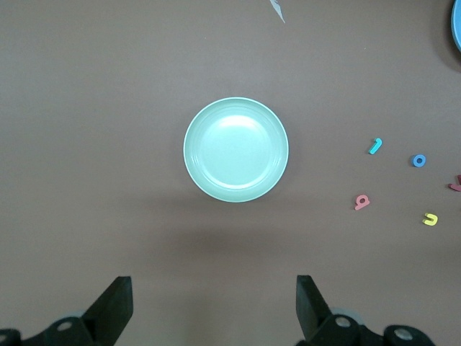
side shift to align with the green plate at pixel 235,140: Right: 16 millimetres
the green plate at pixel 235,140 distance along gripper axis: 388 millimetres
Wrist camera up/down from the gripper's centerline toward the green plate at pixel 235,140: Up
